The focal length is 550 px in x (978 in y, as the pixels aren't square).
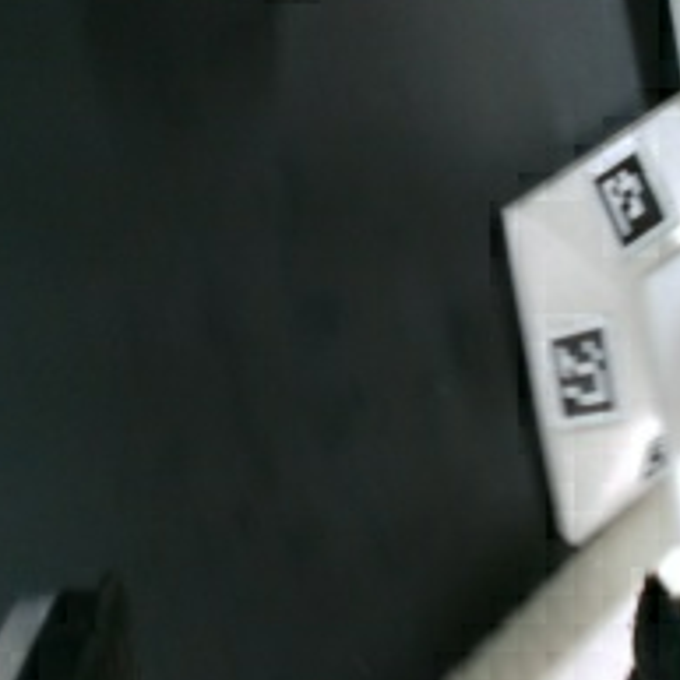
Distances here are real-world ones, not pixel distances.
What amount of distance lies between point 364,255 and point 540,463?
0.094m

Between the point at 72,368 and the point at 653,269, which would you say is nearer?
the point at 653,269

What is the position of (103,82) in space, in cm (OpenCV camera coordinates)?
(-8.6, -5.3, 20.6)

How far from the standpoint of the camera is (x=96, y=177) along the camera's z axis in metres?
0.208

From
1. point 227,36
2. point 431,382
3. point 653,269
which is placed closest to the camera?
point 653,269

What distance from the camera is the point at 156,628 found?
0.227m

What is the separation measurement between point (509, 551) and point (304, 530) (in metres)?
0.090

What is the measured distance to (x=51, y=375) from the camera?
21.3 cm

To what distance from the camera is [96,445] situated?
21.8 cm

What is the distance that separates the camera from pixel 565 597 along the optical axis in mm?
235

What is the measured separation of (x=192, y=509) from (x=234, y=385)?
33 millimetres

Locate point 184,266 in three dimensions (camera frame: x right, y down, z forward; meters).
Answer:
(-0.059, -0.016, 0.215)

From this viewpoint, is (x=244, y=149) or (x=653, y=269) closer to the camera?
(x=653, y=269)

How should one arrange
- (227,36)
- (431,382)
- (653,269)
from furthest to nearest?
(431,382), (227,36), (653,269)

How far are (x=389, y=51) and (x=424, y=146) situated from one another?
0.083 feet

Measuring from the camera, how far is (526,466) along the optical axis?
0.793ft

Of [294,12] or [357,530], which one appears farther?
[357,530]

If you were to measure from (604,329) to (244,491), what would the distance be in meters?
0.146

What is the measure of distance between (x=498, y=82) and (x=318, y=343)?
94 millimetres

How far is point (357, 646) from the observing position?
239mm

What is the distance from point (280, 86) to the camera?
0.214 meters

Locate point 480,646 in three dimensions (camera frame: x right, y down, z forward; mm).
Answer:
(62, 76, 246)

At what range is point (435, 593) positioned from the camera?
9.50 inches
